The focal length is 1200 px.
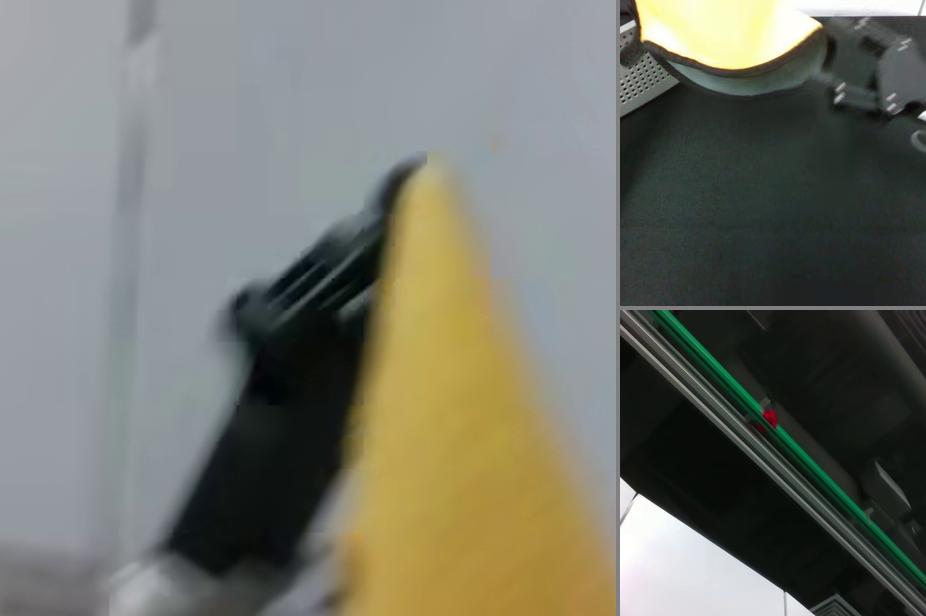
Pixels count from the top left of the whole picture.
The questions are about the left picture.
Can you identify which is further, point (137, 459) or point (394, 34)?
point (394, 34)

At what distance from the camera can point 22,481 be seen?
741mm

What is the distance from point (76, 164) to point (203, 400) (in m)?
0.17

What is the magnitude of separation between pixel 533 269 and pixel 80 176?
33.6cm

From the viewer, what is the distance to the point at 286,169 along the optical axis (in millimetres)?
836

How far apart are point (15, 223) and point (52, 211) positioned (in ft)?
0.08

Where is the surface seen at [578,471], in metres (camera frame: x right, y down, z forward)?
(0.200, 0.121, 0.873)

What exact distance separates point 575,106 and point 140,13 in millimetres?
338

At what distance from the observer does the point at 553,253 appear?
90.4 centimetres

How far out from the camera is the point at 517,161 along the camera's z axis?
2.981 ft

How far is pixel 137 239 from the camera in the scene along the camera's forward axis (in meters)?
0.80

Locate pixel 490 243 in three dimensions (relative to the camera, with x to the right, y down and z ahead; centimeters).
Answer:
(13.5, -4.8, 88.7)

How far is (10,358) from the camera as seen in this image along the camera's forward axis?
75.7cm

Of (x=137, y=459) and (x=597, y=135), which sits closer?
(x=137, y=459)

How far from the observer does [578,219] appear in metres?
0.92

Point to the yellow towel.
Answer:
[485, 555]

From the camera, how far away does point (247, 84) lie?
2.759ft
